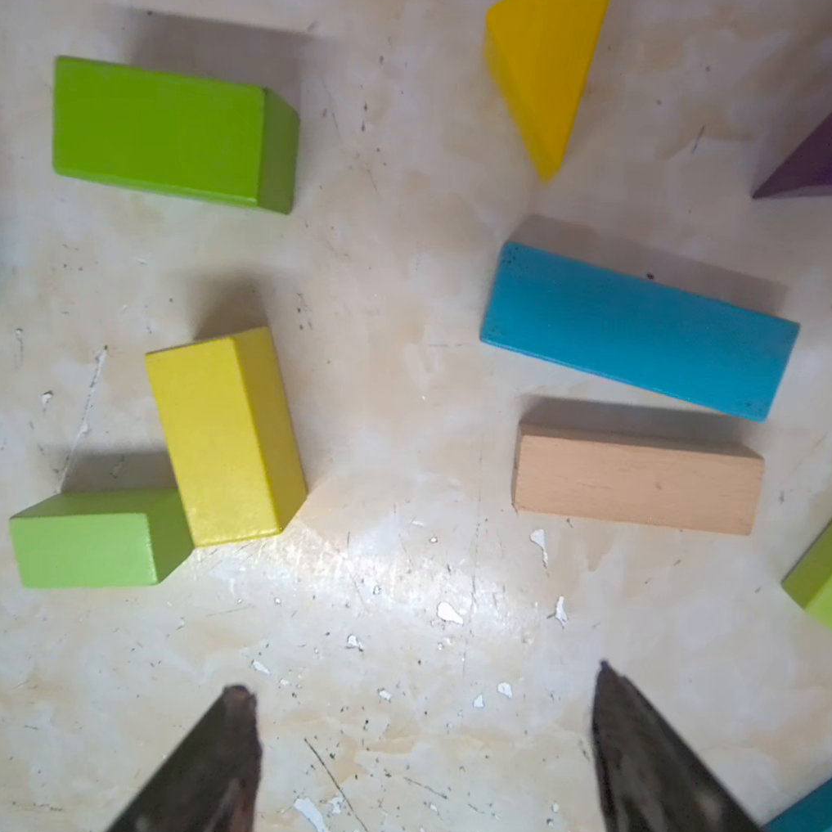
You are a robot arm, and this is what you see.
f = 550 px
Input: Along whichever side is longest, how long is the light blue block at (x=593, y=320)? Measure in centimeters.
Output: roughly 9.0 centimeters
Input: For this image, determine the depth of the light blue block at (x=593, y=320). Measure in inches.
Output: roughly 6.5 inches
